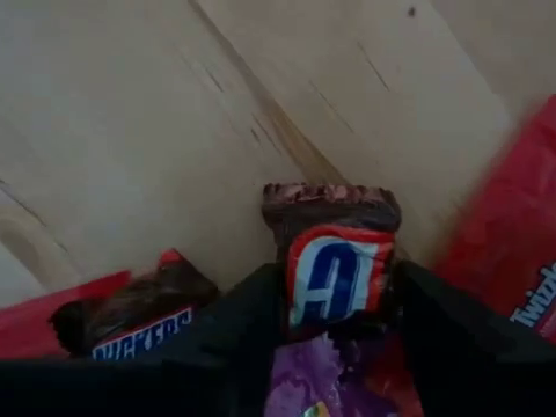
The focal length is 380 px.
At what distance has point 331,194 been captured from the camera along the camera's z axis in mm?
97

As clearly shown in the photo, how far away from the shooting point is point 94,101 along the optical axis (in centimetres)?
11.2

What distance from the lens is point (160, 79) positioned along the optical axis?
0.108m

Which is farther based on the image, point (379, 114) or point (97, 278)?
point (97, 278)

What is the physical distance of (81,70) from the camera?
0.361ft

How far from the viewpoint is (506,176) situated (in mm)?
100

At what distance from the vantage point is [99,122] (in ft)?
0.370

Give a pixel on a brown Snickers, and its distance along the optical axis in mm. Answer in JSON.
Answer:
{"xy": [131, 319], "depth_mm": 108}

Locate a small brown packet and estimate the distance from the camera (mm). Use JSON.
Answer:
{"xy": [334, 261], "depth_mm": 93}

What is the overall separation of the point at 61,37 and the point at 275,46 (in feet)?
0.200

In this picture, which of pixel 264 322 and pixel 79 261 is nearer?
pixel 264 322

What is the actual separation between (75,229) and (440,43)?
0.120 meters

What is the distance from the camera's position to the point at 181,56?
10.6 cm

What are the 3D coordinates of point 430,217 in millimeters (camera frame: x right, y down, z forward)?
(43, 2, 106)

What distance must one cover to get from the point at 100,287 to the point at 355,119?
3.75 inches

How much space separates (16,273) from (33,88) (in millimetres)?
60

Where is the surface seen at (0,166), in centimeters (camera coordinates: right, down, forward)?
(-8.6, -1.3, 12.0)

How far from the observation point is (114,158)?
0.114 m

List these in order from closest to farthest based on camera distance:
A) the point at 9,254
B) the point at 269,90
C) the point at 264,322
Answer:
the point at 264,322, the point at 269,90, the point at 9,254
